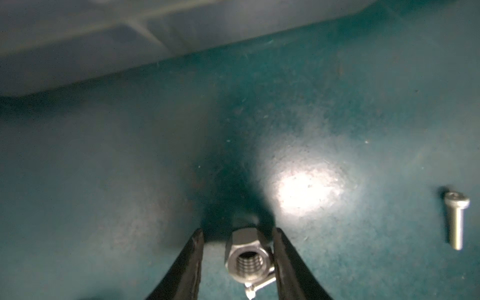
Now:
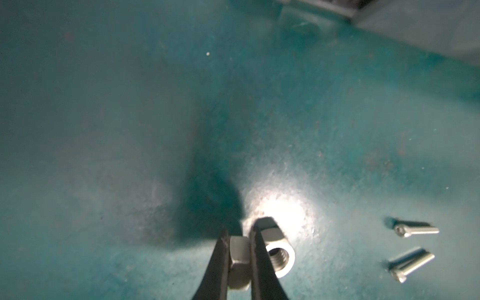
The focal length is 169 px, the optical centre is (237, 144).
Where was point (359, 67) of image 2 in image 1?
[78, 126]
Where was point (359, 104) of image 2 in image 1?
[105, 162]
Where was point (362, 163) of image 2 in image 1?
[152, 217]
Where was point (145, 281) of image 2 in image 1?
out of view
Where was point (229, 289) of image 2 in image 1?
on the gripper
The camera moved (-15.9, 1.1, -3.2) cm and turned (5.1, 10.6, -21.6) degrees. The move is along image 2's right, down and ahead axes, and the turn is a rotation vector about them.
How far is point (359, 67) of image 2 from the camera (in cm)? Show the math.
In image 1: (78, 126)
Lens distortion: small
Without the rotation = (78, 126) rotated by (-5.1, -10.6, 21.6) degrees = (32, 64)
Disparity in x = 32 - 359 = -327 px
Pixels from centre = 32 - 237 = -205 px
Depth = (focal length * move right - pixels from centre * move ahead) / disparity = (169 * (-15.9) - (-205) * (-3.2)) / (-327) = (-2687.1 - 656) / (-327) = -3343.1 / (-327) = 10.2 cm
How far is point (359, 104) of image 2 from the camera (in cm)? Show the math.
In image 1: (105, 162)
Lens distortion: small
Without the rotation = (105, 162) rotated by (-5.1, -10.6, 21.6) degrees = (46, 116)
Disparity in x = 46 - 359 = -313 px
Pixels from centre = 46 - 237 = -191 px
Depth = (focal length * move right - pixels from centre * move ahead) / disparity = (169 * (-15.9) - (-191) * (-3.2)) / (-313) = (-2687.1 - 611.2) / (-313) = -3298.3 / (-313) = 10.5 cm
